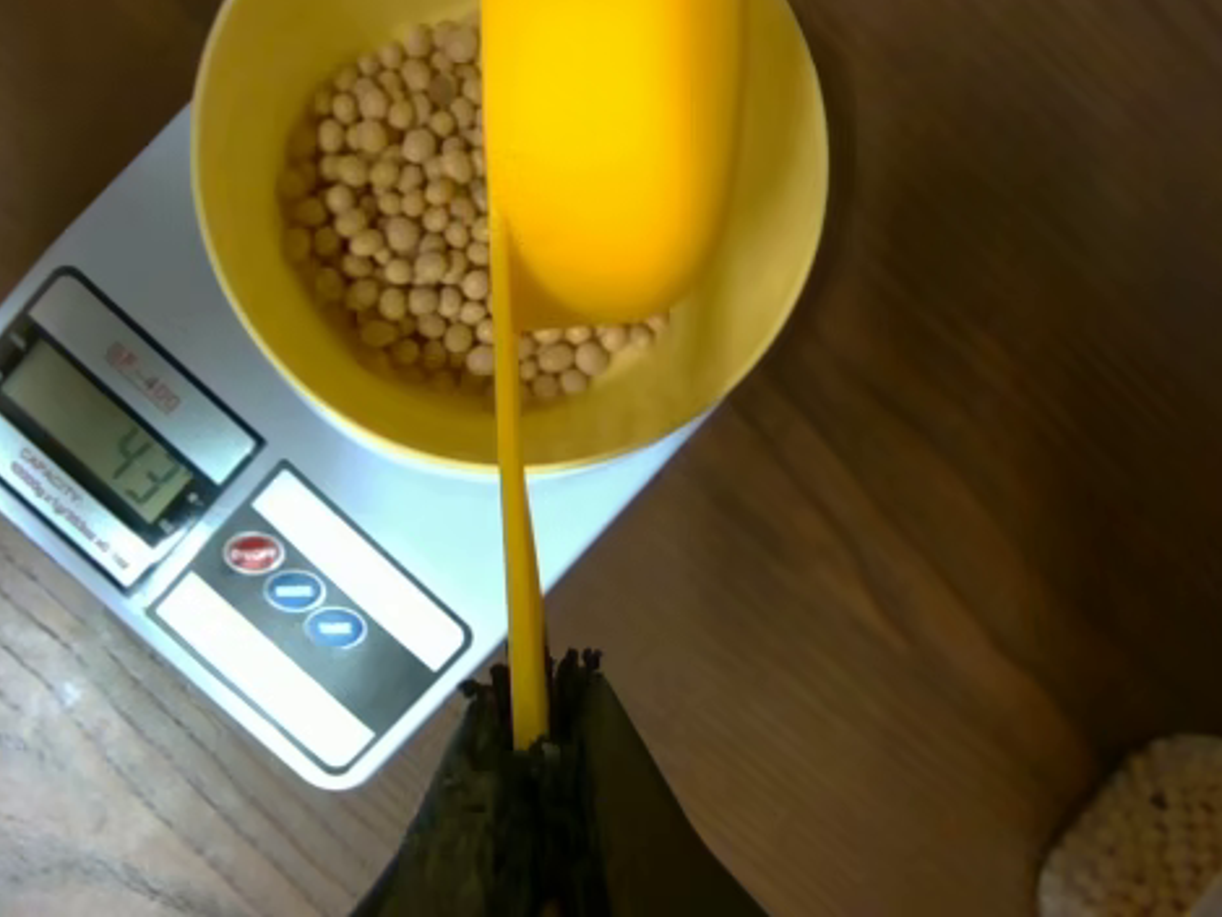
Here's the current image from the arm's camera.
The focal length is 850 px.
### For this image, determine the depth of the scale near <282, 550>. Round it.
22 centimeters

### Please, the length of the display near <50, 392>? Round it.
5 centimeters

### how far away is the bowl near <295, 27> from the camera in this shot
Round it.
17 centimeters

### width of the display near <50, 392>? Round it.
2 centimeters

